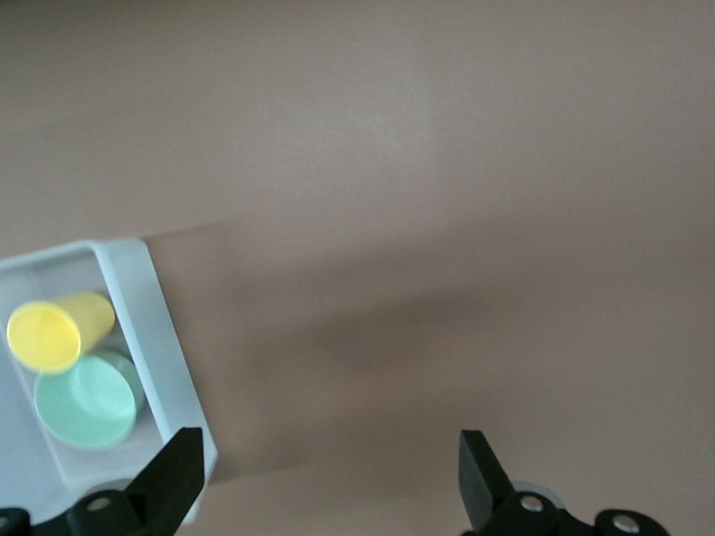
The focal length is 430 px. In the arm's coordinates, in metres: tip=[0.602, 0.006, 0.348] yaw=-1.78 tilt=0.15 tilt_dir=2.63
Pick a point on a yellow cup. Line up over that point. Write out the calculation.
Yellow cup: pixel (53, 332)
Spot straight below the gripper: (365, 255)
Gap right in the image ≈ -0.322 m
Gap up in the image ≈ -0.056 m
Image right, in the arm's axes = (cos(yaw), sin(yaw)) = (cos(-1.78), sin(-1.78)) = (-0.208, -0.978)
Image up, in the arm's axes = (-sin(yaw), cos(yaw)) = (0.978, -0.208)
Move = gap right * image right + gap up * image up = -0.322 * (-0.208, -0.978) + (-0.056) * (0.978, -0.208) = (0.012, 0.327) m
New position = tip + move = (0.602, 0.006) + (0.012, 0.327) = (0.614, 0.333) m
Length of the move = sqrt(0.012^2 + 0.327^2) = 0.327 m
Lined up already (within 0.02 m)? 0.327 >= 0.02, so no
